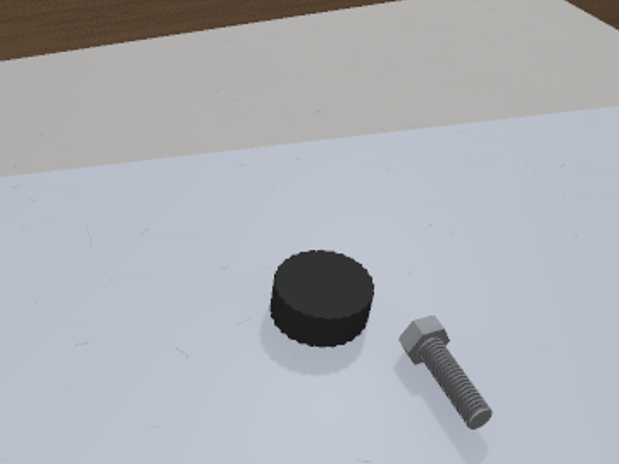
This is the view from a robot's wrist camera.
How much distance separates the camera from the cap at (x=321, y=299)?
~0.240 meters
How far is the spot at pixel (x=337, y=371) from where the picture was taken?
~0.235 meters
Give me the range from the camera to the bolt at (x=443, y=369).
~0.228 meters
